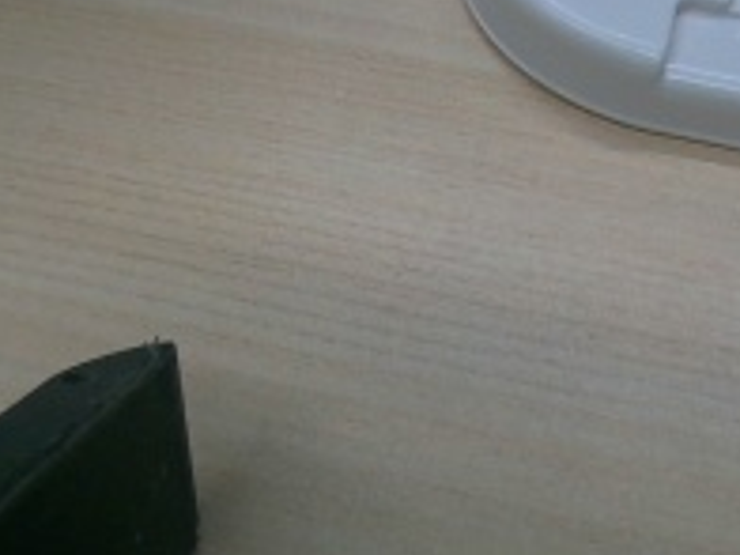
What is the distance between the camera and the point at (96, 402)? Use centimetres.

7.2 centimetres

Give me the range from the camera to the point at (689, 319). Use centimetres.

10.3 centimetres

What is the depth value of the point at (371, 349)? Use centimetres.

10.8 centimetres

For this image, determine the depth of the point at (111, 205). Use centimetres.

12.6 centimetres

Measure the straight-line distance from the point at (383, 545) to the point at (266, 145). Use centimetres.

6.2 centimetres

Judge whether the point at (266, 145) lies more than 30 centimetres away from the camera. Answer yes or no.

No

